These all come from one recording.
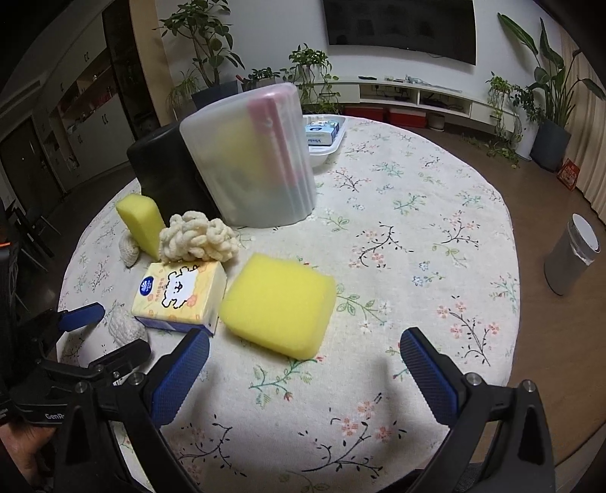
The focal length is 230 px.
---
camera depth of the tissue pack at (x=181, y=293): 15.1 cm.
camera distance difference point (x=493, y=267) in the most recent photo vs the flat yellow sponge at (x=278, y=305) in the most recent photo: 2.3 cm.
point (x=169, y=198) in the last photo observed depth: 20.5 cm.
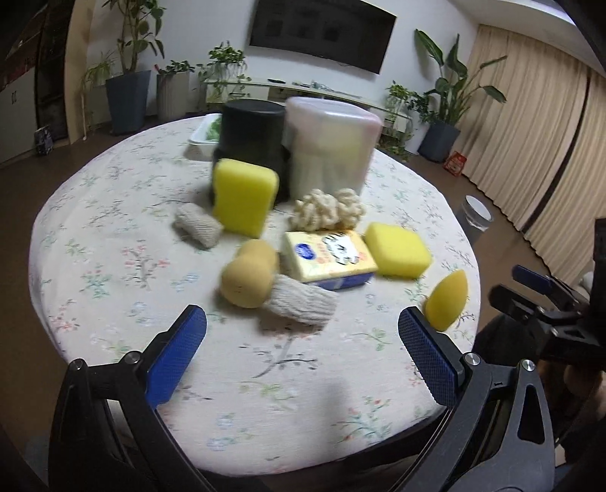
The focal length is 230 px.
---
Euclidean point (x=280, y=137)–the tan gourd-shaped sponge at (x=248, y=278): 14.6 cm.
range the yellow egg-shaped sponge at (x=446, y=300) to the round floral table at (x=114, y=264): 30.9 cm.
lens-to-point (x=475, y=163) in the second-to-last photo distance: 117.9 cm.
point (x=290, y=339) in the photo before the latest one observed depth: 12.4 cm.
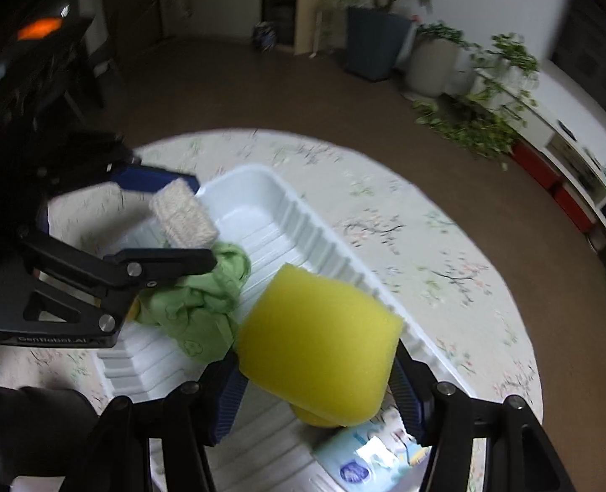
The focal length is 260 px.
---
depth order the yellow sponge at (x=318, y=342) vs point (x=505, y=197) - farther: Point (x=505, y=197).
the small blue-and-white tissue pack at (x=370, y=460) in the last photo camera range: 10.3 cm.
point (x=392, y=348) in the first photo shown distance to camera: 13.5 cm.
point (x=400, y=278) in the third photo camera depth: 19.7 cm.
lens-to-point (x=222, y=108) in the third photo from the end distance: 14.4 cm.
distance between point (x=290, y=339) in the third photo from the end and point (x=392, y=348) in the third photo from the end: 6.6 cm.
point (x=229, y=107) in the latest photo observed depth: 122.4 cm.
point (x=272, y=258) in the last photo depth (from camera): 20.3 cm.
